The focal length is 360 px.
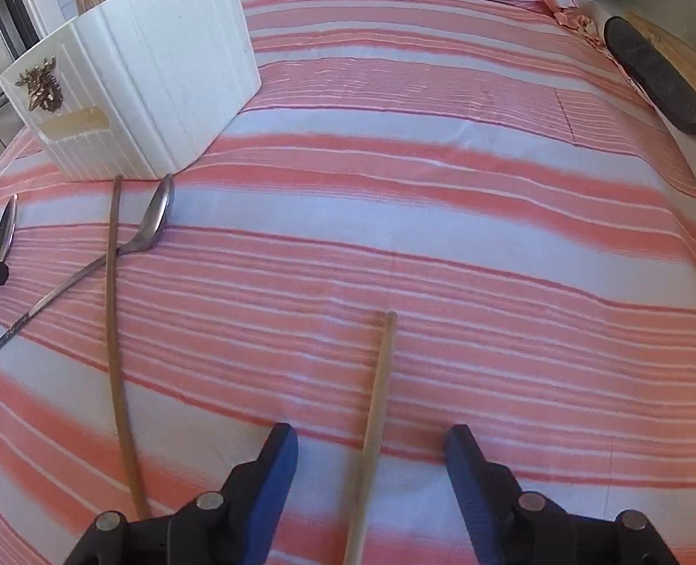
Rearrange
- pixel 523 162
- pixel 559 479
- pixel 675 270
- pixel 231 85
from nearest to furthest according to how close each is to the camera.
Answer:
1. pixel 559 479
2. pixel 675 270
3. pixel 523 162
4. pixel 231 85

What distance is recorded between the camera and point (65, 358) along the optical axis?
0.146m

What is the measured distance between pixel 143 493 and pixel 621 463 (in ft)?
0.638

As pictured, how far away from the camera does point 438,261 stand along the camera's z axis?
152 millimetres

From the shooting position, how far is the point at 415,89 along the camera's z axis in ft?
0.738

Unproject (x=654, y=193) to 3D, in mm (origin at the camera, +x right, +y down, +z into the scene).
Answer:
(180, -63, 154)

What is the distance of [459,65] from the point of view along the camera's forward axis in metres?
0.246

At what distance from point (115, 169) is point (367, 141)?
0.170 meters

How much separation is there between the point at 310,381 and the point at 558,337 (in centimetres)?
10.2

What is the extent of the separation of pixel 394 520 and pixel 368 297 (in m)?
0.087

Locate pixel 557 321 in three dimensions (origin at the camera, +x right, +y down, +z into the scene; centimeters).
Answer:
(8.7, 1.4, 13.2)

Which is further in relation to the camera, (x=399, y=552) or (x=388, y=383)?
(x=388, y=383)

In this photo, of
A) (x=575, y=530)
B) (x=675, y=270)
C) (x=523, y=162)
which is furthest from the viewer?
(x=523, y=162)

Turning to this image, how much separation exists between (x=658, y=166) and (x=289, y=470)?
28.6 centimetres

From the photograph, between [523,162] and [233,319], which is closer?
[233,319]

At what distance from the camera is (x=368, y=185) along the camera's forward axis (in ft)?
0.587

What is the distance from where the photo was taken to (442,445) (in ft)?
0.372

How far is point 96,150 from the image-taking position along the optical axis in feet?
0.616

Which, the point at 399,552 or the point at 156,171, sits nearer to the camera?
the point at 399,552

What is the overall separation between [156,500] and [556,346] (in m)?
0.174

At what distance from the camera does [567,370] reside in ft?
0.397

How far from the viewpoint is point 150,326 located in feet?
0.494

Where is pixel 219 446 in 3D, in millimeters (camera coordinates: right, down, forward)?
(-50, 60, 120)
